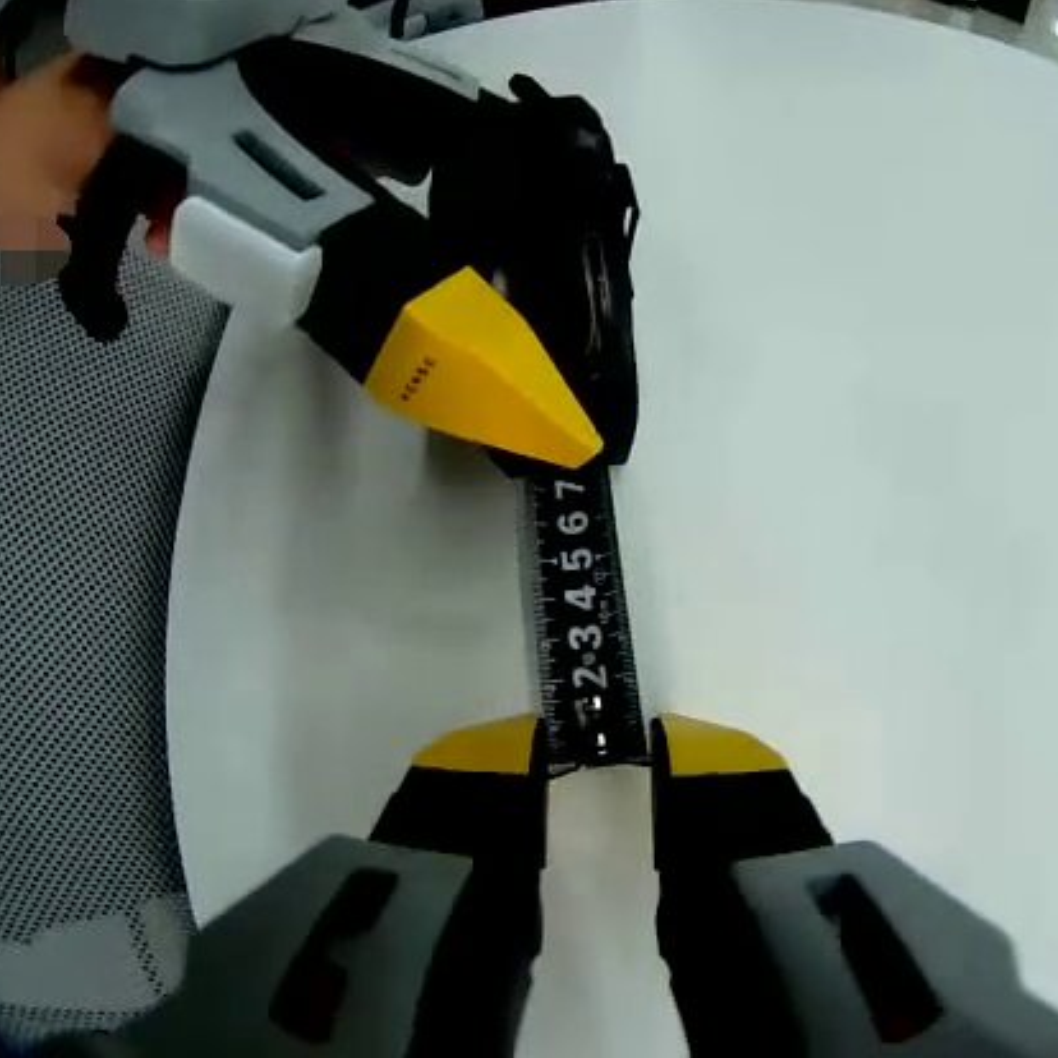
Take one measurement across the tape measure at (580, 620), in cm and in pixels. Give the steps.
True size: about 2.4 cm
Opposite edges: (529, 628), (628, 613)
Size in pixels = sqrt((628 - 529)^2 + (628 - 613)^2) = 100 px
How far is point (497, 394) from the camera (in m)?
0.10
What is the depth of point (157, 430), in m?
0.19
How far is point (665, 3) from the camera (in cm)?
33.6
